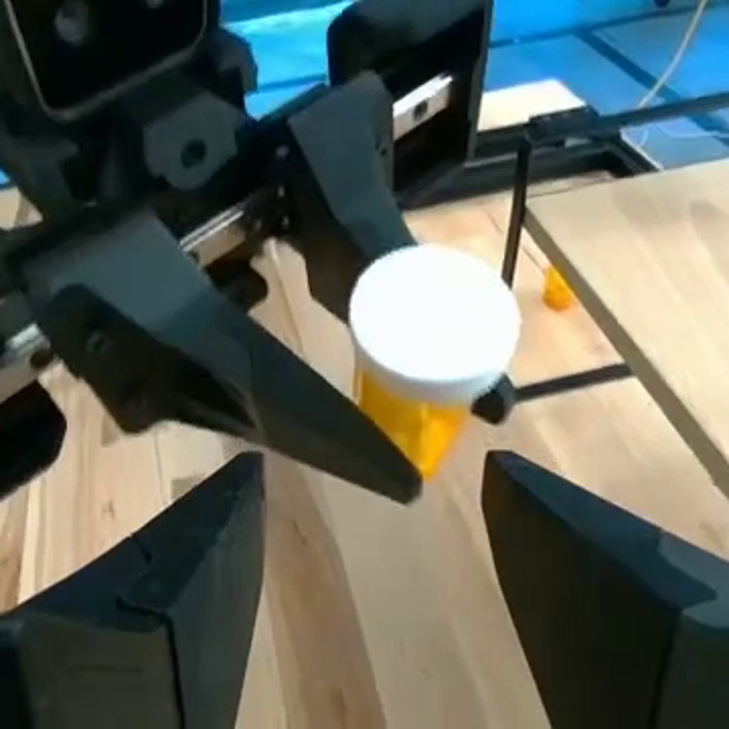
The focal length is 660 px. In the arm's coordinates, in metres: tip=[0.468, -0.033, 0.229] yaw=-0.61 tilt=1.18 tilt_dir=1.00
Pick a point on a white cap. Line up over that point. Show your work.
White cap: at (432, 325)
Spot straight below the gripper: below the image
Error right in the image ≈ 0.010 m
Error up in the image ≈ 0.018 m
Image right, in the arm's axes = (cos(yaw), sin(yaw)) = (cos(-0.61), sin(-0.61)) = (0.820, -0.573)
Image up, in the arm's axes = (-sin(yaw), cos(yaw)) = (0.573, 0.820)
Move = error right * image right + error up * image up = 0.010 * (0.820, -0.573) + 0.018 * (0.573, 0.820) = (0.019, 0.009) m
Target = tip + move = (0.468, -0.033) + (0.019, 0.009) = (0.487, -0.024) m
Length of the move = sqrt(0.019^2 + 0.009^2) = 0.021 m
Lined up before moving (within 0.02 m)? 0.021 >= 0.02, so no
